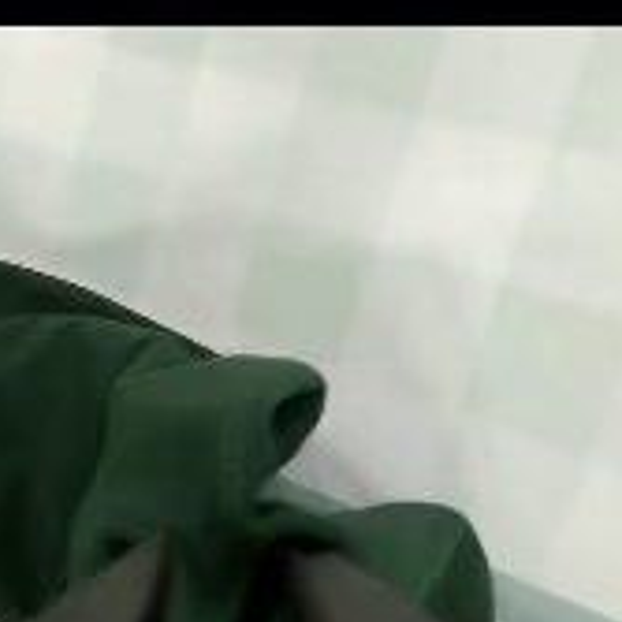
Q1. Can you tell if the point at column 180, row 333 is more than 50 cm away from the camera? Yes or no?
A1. No

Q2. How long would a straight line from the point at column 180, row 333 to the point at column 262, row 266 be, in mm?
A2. That's roughly 35 mm.

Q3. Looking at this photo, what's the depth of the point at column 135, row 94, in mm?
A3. 288 mm, roughly.

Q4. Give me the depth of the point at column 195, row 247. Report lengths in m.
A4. The point at column 195, row 247 sits about 0.279 m away.

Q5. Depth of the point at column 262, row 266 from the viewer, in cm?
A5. Around 27.0 cm.

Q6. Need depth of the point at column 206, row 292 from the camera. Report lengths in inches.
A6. Roughly 10.9 in from the viewpoint.

